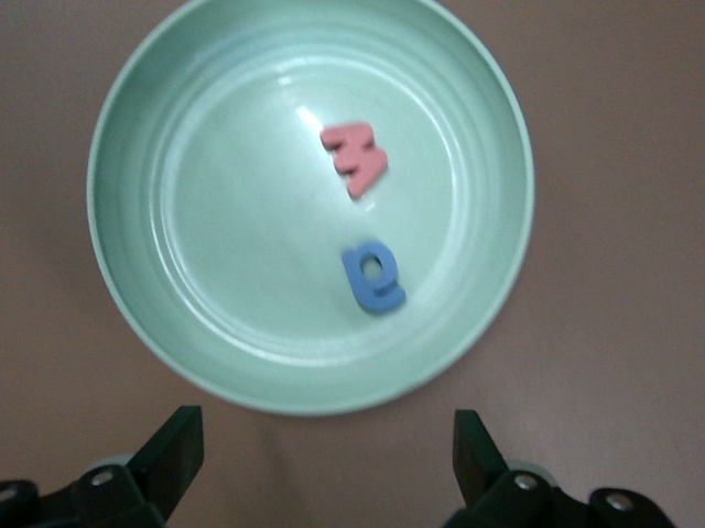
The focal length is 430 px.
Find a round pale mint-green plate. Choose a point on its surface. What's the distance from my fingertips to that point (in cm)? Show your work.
Where the fingertips would meet: at (329, 429), depth ≈ 16.4 cm
Round pale mint-green plate: at (224, 217), depth ≈ 20.9 cm
Forward = object depth - fingertip depth = 20.9 - 16.4 = 4.5 cm
Right of the fingertips ≈ -5.4 cm
Down from the fingertips ≈ -8.7 cm
Straight-line distance = sqrt(forward^2 + right^2 + down^2) = sqrt(4.5^2 + (-5.4)^2 + (-8.7)^2) = 11.2 cm
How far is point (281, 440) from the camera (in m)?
0.21
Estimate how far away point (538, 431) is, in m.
0.21
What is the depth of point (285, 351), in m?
0.20
